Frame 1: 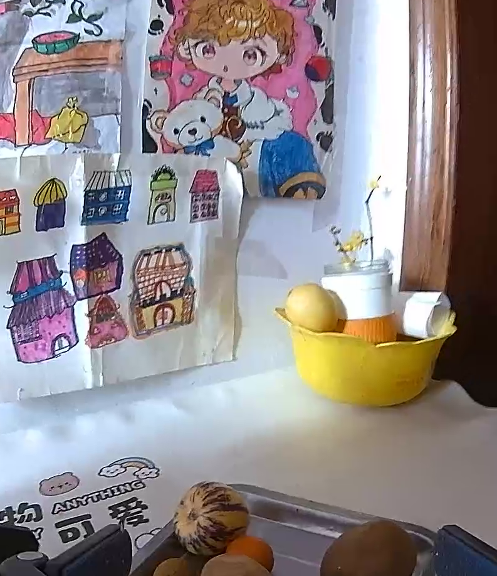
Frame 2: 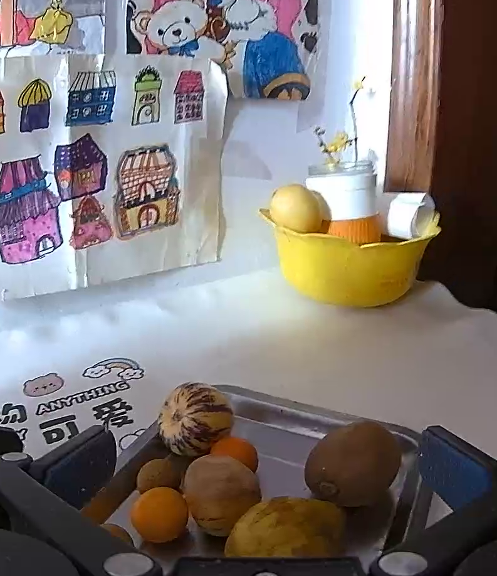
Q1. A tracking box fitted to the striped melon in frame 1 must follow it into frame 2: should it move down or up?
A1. Up

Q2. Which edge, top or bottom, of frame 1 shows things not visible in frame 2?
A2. Top

